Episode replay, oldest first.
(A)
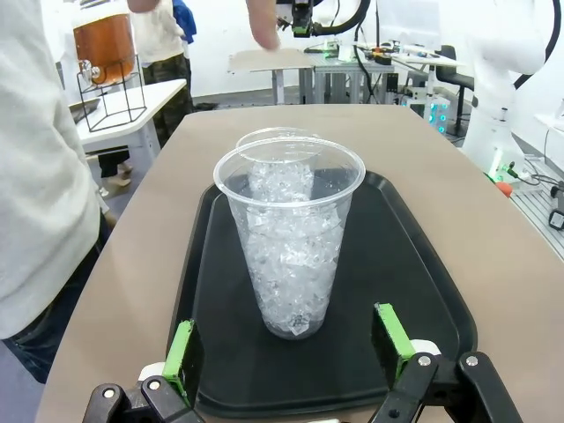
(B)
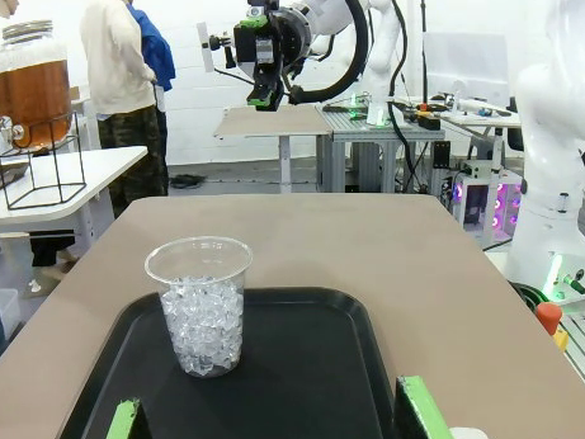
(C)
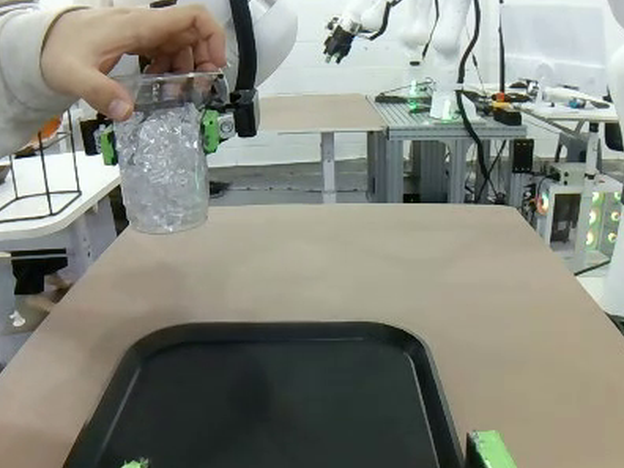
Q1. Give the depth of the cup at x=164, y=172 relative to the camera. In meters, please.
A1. ~0.41 m

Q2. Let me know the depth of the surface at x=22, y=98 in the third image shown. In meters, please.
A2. ~0.38 m

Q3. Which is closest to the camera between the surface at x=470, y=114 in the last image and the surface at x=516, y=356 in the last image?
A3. The surface at x=516, y=356 in the last image

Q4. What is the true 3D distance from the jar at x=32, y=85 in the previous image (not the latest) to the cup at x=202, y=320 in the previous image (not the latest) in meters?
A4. ~0.67 m

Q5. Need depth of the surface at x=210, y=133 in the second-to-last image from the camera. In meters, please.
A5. ~4.10 m

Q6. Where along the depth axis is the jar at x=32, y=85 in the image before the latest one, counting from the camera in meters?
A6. ~0.76 m

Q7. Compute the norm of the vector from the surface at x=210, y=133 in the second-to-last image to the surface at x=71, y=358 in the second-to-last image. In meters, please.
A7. ~3.84 m

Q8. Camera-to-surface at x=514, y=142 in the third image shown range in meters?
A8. ~2.42 m

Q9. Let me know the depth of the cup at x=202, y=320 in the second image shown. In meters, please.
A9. ~0.37 m

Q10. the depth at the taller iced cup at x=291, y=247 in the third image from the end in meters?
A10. ~0.19 m

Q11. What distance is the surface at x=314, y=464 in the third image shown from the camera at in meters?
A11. ~0.36 m

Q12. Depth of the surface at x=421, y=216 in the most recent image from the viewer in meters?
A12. ~0.83 m

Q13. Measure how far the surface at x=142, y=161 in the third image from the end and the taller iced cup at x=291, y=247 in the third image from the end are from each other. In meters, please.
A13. ~2.56 m

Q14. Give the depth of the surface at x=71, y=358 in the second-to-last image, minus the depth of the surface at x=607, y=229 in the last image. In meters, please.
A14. -2.20 m

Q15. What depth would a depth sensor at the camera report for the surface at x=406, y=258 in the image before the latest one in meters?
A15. ~0.63 m

